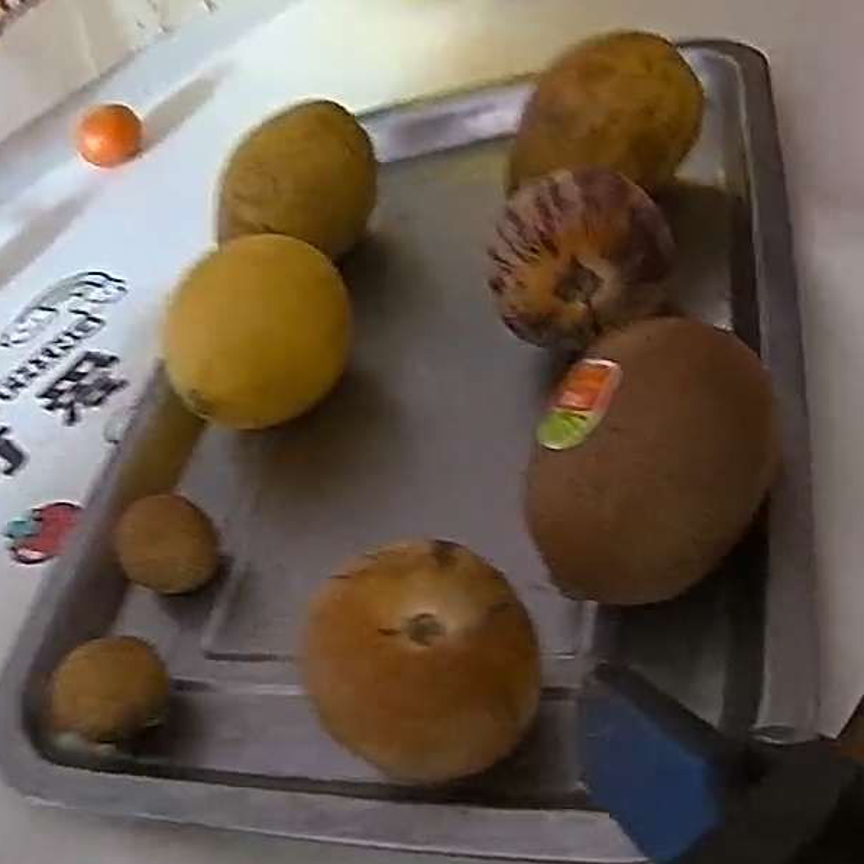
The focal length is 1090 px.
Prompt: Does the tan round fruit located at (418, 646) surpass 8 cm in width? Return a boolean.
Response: False

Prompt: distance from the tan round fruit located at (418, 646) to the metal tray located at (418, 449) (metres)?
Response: 0.108 m.

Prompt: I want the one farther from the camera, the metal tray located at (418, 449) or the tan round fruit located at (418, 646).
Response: The metal tray.

